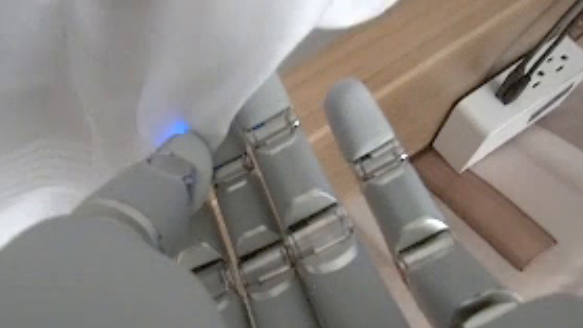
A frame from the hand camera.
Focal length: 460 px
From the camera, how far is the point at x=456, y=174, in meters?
0.537
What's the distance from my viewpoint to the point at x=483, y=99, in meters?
0.504
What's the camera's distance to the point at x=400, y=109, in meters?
0.435
